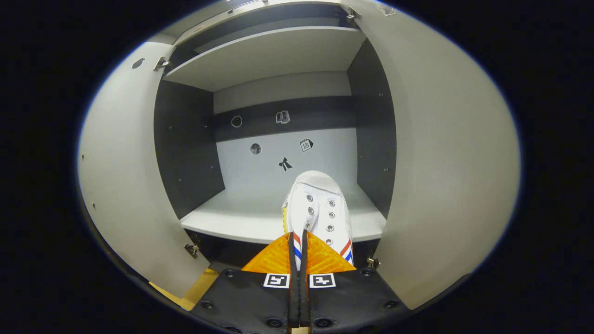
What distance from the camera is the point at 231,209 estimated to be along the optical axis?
35.9 cm

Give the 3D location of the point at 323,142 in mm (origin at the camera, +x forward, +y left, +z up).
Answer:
(441, -78, 98)

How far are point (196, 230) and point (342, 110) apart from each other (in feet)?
1.776

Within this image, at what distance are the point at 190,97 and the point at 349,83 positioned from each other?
19.69 inches

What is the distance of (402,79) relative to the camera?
114 millimetres

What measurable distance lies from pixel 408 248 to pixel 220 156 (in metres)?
0.587

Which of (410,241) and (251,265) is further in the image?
(410,241)

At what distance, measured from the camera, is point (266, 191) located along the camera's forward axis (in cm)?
49.3

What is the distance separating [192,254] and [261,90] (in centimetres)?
59.7

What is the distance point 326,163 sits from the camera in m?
0.460

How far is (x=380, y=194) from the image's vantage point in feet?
0.928

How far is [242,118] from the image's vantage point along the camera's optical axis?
1.437ft

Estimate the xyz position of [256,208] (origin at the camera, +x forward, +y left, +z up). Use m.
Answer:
(0.363, 0.106, -0.113)

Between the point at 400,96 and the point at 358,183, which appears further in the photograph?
the point at 358,183

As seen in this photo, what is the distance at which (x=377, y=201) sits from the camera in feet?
0.983

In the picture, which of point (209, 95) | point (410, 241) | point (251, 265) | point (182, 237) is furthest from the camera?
point (209, 95)

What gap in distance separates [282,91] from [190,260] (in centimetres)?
62.9

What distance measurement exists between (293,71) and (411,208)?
49.1cm

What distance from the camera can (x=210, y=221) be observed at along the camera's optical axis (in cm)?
29.3

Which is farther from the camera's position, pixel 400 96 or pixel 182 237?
pixel 182 237

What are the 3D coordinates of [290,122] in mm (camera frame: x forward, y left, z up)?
(431, 23, 166)

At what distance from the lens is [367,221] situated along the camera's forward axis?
259mm

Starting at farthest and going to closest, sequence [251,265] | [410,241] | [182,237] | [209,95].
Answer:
[209,95] → [182,237] → [410,241] → [251,265]
